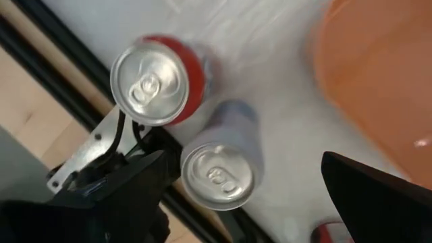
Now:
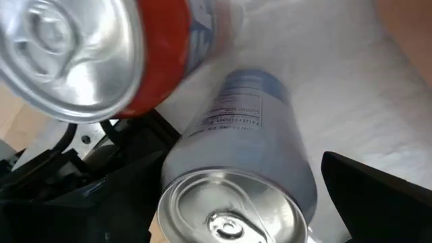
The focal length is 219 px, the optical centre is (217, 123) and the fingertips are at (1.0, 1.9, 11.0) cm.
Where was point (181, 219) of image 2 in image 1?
[194, 176]
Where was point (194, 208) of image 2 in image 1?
[202, 167]
